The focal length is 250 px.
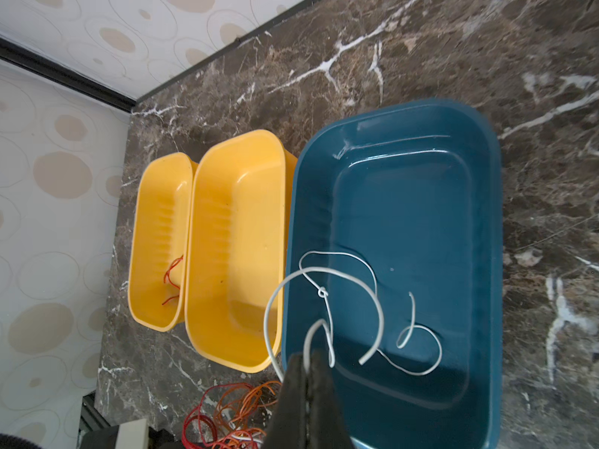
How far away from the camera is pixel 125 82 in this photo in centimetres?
64.5

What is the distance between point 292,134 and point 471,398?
31.8 cm

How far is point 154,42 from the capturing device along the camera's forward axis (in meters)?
0.508

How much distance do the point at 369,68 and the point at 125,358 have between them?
2.249 ft

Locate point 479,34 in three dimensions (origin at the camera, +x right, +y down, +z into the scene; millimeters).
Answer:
(164, -162, 221)

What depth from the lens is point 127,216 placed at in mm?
624

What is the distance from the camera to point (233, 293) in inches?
14.55

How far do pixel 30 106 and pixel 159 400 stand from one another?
0.660 metres

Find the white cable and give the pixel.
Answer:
[381,320]

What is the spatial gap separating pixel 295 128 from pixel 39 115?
652 mm

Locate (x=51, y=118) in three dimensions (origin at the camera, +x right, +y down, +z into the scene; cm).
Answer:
(-58.2, -23.4, 61.3)

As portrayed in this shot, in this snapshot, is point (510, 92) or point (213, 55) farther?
point (213, 55)

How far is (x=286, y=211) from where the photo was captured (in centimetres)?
25.1

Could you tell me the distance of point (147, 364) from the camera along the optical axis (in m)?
0.500

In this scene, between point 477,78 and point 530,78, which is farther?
point 477,78

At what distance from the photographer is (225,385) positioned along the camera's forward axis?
14.43 inches

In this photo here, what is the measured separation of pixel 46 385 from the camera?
1.990 ft

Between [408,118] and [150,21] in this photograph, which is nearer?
[408,118]
